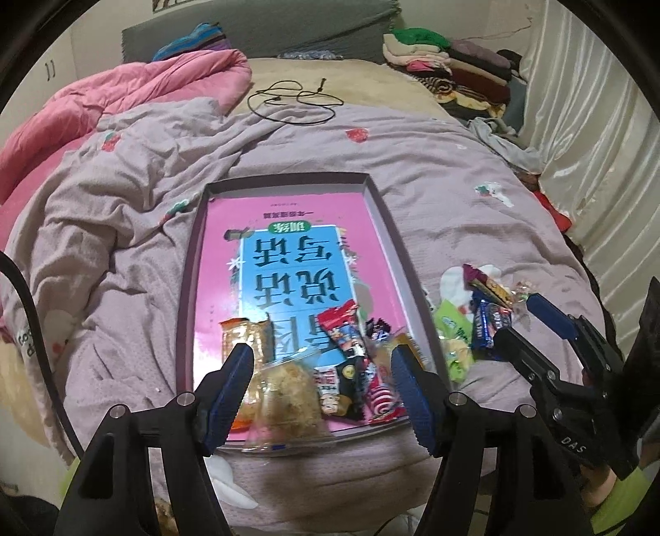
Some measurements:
**What is the Euclidean distance between the surface at [288, 257] and the surface at [127, 281]? No need to be exact.**
198 millimeters.

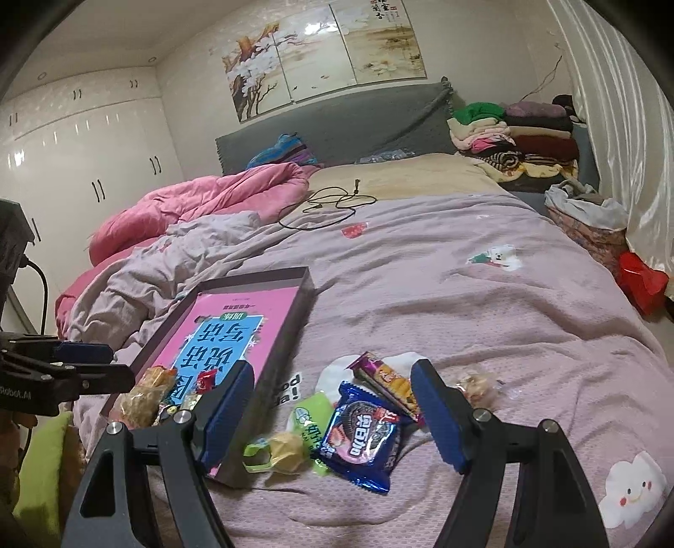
**What is the Euclidean distance between the surface at [363, 308] and the surface at [543, 271]? No need to be exact.**
253 millimeters.

